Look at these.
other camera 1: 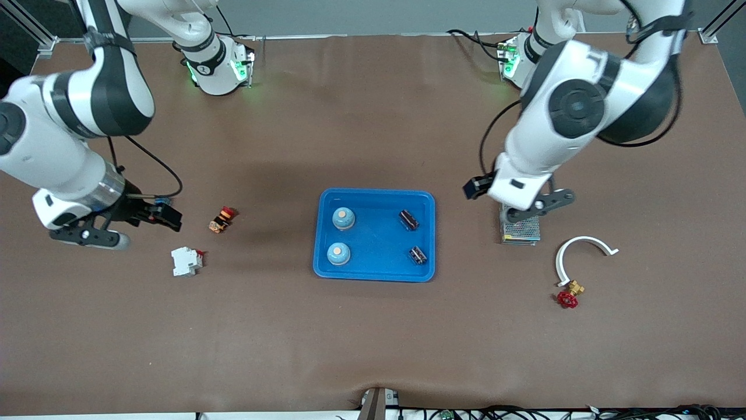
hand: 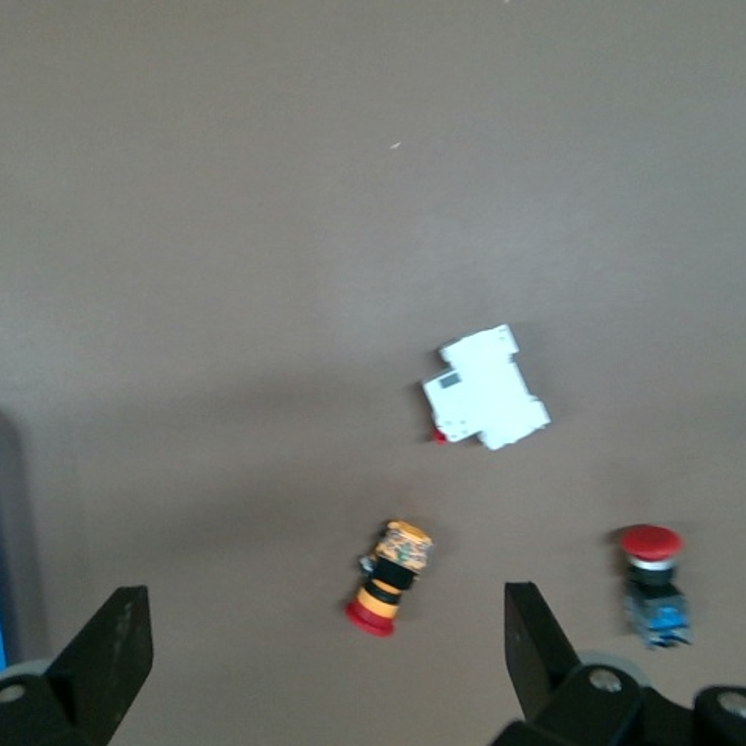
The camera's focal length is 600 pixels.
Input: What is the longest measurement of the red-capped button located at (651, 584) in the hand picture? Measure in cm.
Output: 8.2 centimetres
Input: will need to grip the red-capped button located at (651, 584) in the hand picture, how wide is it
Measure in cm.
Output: 3.4 centimetres
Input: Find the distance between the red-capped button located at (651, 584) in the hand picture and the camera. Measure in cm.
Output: 41.3 centimetres
